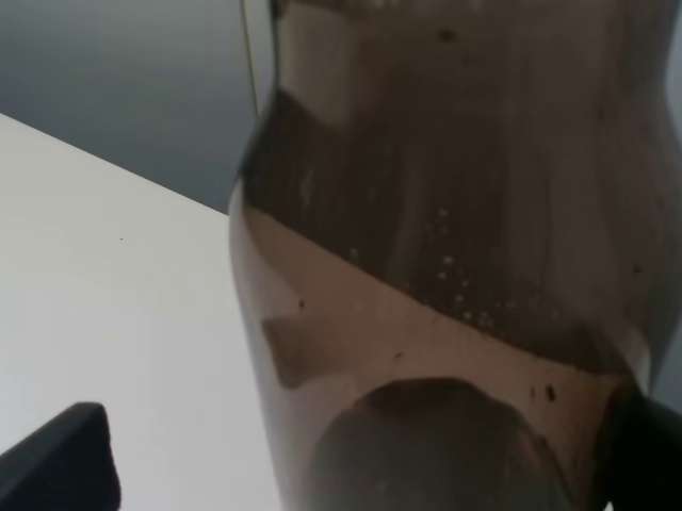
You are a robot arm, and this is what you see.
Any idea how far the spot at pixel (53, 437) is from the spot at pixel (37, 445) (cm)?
approx 0.4 centimeters
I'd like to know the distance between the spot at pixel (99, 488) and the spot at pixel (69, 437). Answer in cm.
About 1.8 centimeters apart.
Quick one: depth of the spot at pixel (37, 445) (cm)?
Roughly 10.1 centimeters from the viewpoint.
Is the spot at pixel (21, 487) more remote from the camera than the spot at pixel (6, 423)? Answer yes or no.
No
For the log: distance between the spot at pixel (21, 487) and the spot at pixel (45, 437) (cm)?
approx 0.9 centimeters
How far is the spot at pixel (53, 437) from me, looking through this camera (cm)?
It's roughly 10.5 centimeters from the lens.
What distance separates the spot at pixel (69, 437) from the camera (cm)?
About 10.9 centimeters.
